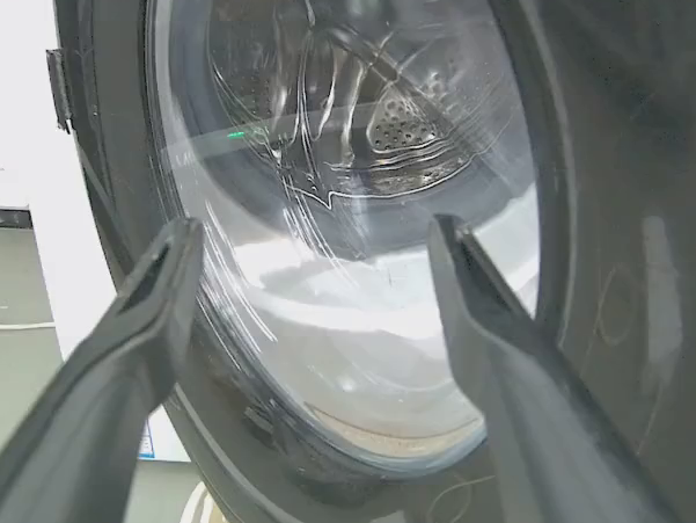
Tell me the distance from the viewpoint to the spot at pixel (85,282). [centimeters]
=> 52.9
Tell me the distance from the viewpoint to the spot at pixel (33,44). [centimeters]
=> 40.6
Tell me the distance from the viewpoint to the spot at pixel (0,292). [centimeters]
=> 96.4
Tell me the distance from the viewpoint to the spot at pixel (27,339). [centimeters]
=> 87.2
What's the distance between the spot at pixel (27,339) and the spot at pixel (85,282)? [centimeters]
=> 43.7
